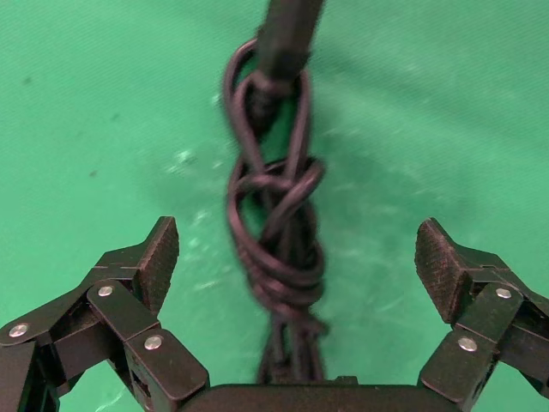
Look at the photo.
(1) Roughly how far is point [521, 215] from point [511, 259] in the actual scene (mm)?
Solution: Straight line: 29 millimetres.
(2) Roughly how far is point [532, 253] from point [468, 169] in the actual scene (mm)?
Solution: Straight line: 73 millimetres.
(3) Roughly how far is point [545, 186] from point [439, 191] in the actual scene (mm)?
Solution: Straight line: 66 millimetres.
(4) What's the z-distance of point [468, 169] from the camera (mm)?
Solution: Its depth is about 237 millimetres.
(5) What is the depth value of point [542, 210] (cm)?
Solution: 24.4 centimetres.
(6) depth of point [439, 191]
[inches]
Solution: About 9.4 inches.
